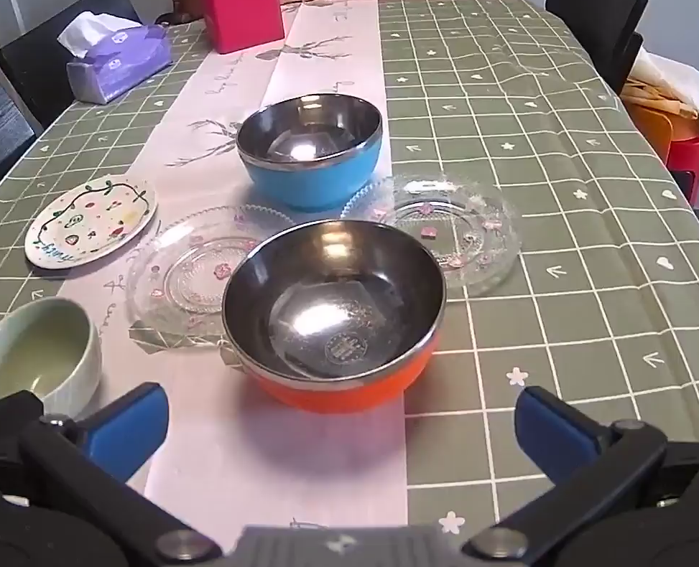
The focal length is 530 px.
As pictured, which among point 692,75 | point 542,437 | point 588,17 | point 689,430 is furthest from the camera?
point 692,75

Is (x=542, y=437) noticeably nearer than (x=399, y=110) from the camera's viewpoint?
Yes

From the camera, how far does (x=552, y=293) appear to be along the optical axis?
38.1 centimetres

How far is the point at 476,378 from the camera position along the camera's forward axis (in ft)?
1.10

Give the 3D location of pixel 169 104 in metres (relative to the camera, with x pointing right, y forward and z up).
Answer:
(-0.251, 0.694, 0.249)

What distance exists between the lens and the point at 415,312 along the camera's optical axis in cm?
31.6

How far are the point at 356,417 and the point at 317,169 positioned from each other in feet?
0.65

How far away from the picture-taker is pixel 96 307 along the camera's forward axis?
41.5 cm

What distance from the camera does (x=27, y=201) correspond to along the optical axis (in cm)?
55.4

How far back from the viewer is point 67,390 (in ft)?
0.97

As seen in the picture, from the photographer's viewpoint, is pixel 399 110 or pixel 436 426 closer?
pixel 436 426

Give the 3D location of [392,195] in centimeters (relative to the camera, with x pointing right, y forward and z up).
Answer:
(3.8, 47.6, 7.8)

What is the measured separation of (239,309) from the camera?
12.37 inches

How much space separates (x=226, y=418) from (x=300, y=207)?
204 millimetres

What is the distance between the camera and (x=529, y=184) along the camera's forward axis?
48.0 cm

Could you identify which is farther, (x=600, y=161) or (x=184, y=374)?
(x=600, y=161)

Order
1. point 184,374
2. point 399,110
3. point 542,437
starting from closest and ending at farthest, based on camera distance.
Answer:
point 542,437 → point 184,374 → point 399,110

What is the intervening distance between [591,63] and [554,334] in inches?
21.15

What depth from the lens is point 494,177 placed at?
1.620 feet

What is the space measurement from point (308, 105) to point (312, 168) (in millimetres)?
112

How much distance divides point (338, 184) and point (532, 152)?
21.9 cm

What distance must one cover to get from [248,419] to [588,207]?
0.34 metres

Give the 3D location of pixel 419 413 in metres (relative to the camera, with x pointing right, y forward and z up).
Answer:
(0.043, 0.321, -0.079)
